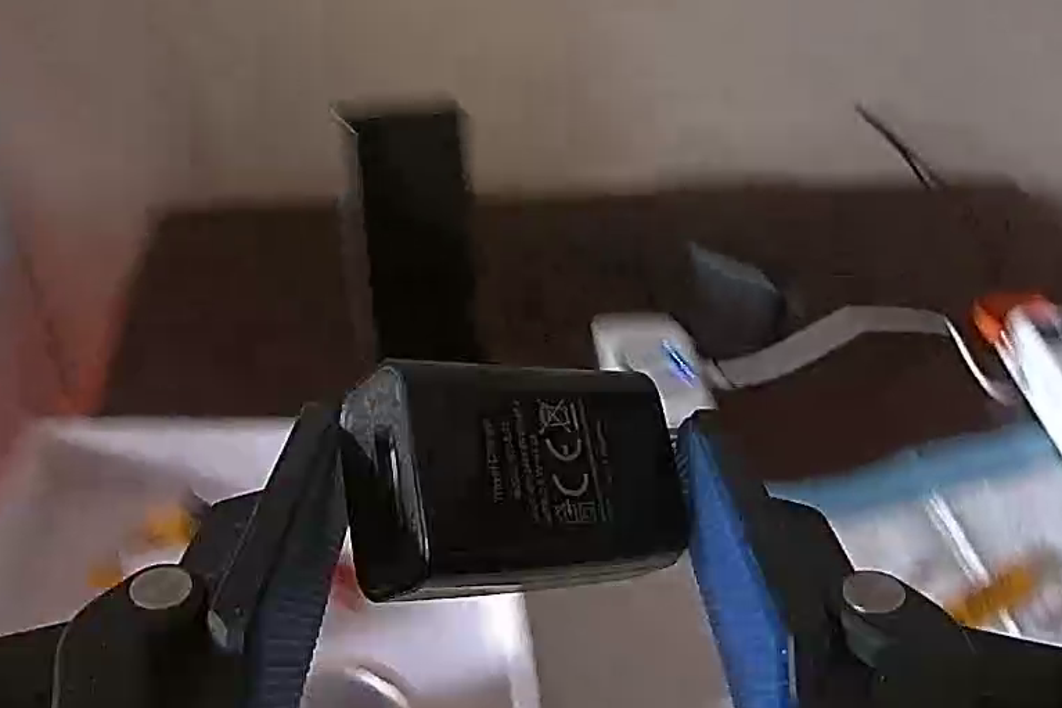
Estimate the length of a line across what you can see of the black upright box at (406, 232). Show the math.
Real span ~ 7.5 cm
Opposite edges: (344, 237), (471, 227)
Span in pixels = sqrt((471 - 344)**2 + (237 - 227)**2) = 127 px
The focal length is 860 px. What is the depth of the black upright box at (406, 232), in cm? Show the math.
Distance from the camera = focal length * real span / span in pixels = 860 * 7.5 / 127 = 50.8 cm
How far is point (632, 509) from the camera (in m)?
0.107
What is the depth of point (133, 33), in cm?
65.8
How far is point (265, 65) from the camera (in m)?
0.690
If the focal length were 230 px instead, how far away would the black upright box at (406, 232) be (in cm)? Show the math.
Distance from the camera = focal length * real span / span in pixels = 230 * 7.5 / 127 = 13.6 cm
